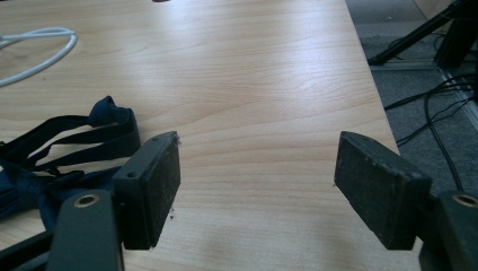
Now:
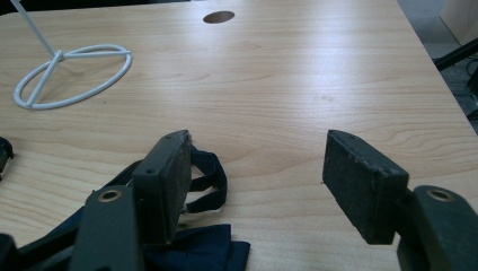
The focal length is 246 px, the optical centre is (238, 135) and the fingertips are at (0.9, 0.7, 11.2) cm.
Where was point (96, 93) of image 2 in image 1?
[37, 71]
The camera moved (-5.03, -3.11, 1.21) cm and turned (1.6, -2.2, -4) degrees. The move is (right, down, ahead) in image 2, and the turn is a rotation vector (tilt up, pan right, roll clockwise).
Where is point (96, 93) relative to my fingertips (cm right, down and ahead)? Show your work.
In image 1: (37, 71)
Lens distortion: small
Corrected for the turn = (37, 71) rotated by (-1.6, 2.2, 4) degrees = (58, 67)
Parallax in x = 58 - 96 = -38 px
Pixels from centre = 58 - 238 = -180 px
Depth = (focal length * move right - pixels from centre * move ahead) / parallax = (246 * (-5.03) - (-180) * 1.21) / (-38) = (-1237.38 - (-217.8)) / (-38) = -1019.58 / (-38) = 26.8 cm
Right of the camera = (x - centre x) * depth / focal length = (96 - 238) * 26.8 / 246 = -15.5 cm
Down from the camera = (y - centre y) * depth / focal length = (93 - 135) * 26.8 / 246 = -4.6 cm
From the fingertips = (right, down, depth) - fingertips = (-15.5, -4.6, 26.8) - (0.9, 0.7, 11.2) = (-16.4, -5.3, 15.6) cm
If I closed now, would that point be between the fingertips? no
